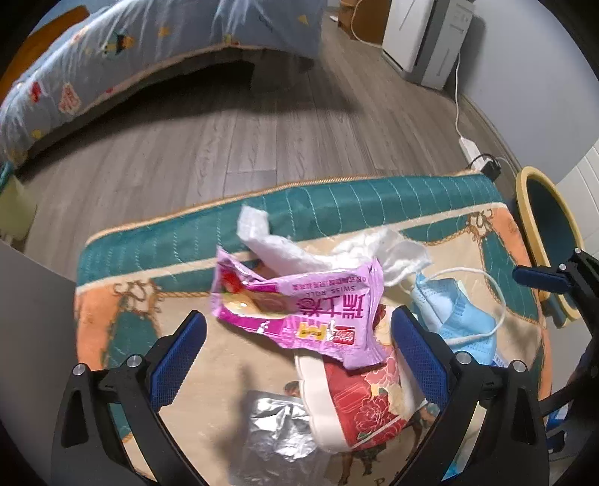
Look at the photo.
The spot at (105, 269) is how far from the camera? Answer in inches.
Roughly 5.8in.

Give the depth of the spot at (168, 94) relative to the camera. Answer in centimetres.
Roughly 63.8cm.

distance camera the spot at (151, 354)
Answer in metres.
Roughly 0.067m.

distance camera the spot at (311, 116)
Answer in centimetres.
Roughly 58.1cm.

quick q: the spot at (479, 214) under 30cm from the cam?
Yes.

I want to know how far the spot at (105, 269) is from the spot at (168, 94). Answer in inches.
Roughly 33.6in.

